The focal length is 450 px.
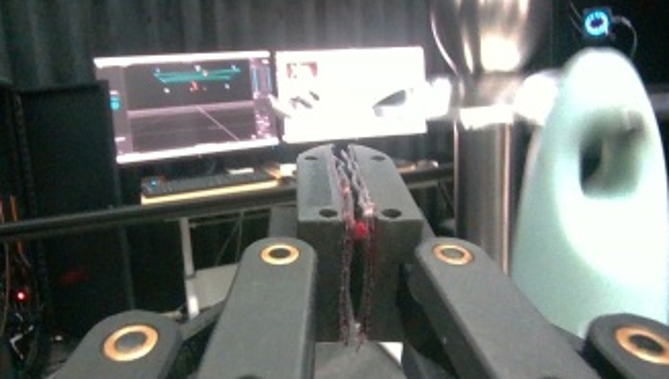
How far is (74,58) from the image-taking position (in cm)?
170.8

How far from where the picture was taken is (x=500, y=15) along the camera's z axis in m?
0.120

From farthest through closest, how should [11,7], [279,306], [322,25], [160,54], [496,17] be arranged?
[322,25] > [11,7] > [160,54] > [496,17] > [279,306]

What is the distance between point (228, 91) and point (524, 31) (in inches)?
59.10

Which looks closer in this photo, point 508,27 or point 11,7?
point 508,27

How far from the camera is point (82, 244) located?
1577 mm

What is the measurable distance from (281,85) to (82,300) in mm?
1121

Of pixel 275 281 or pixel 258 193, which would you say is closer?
pixel 275 281

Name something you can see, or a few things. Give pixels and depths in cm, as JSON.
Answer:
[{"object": "keyboard", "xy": [203, 181], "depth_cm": 145.0}]

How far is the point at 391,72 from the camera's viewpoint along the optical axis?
5.817 feet

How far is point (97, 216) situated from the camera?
3.092 ft

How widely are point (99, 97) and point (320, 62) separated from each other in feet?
2.562

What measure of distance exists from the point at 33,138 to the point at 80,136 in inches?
12.64

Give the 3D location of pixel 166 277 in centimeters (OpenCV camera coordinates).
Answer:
(-76.5, 40.0, 198.2)

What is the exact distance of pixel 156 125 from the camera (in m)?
1.446

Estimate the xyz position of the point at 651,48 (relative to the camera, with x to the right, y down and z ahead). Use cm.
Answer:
(83.1, -37.3, 121.7)

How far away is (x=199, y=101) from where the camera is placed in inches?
58.80

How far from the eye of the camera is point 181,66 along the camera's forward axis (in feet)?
4.767
